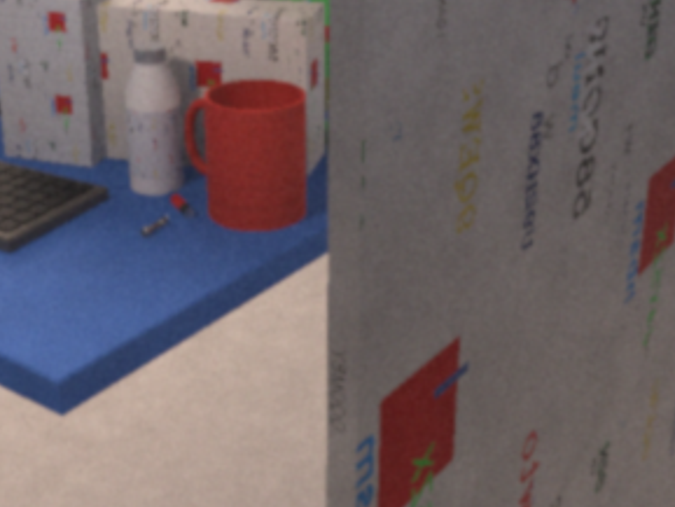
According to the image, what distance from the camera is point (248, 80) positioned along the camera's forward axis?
3.398 ft

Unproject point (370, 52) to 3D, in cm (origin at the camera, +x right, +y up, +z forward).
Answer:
(1.5, 9.4, 53.7)

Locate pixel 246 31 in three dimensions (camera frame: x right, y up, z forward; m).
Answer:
(-0.086, 0.207, 1.065)

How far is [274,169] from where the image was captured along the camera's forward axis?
0.987m

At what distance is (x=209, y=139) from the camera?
0.995 m

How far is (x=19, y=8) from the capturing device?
1084 millimetres

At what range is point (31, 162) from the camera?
1.149 metres

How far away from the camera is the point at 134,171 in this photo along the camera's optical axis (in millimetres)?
1076

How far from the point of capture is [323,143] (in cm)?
116.9

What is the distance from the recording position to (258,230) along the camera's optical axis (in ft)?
3.309

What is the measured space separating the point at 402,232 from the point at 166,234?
433 mm

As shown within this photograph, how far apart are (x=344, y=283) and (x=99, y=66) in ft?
2.001
